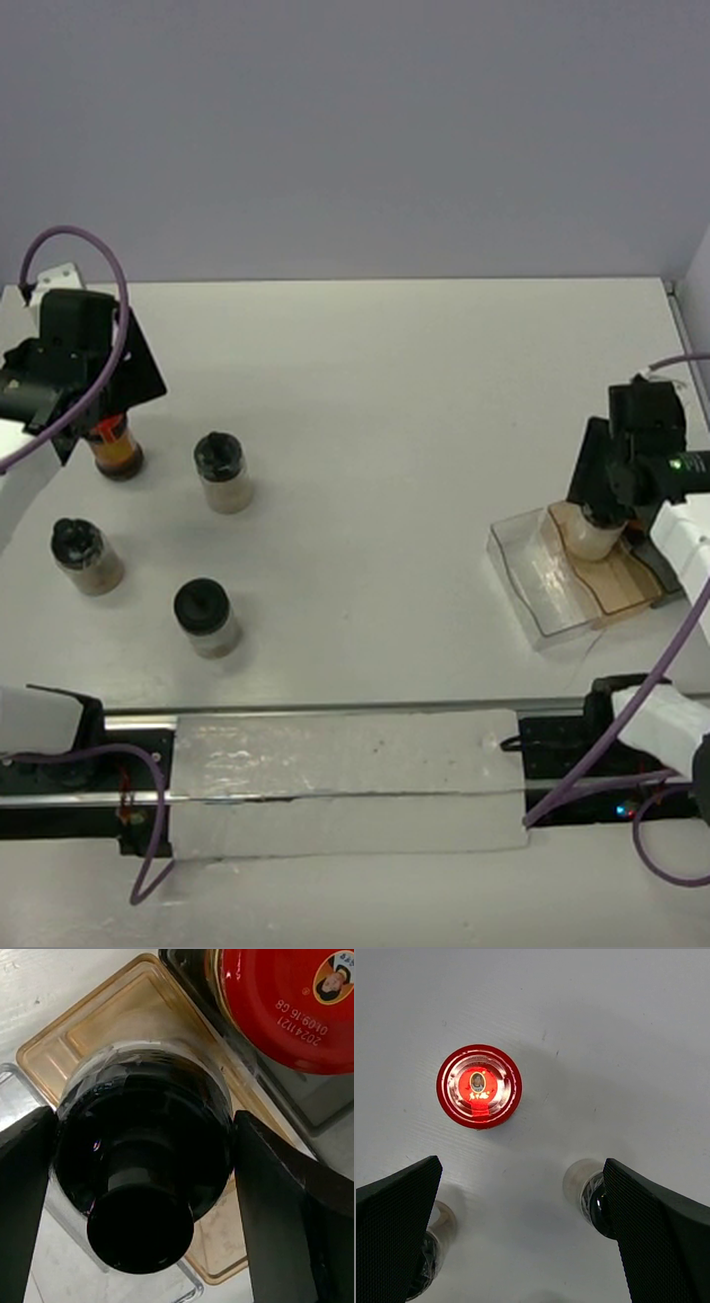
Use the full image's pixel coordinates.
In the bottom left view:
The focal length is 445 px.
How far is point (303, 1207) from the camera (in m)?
0.076
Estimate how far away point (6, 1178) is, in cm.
10.3
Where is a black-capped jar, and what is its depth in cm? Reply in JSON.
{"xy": [142, 1134], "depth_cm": 12.2}
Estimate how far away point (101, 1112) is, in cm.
12.8
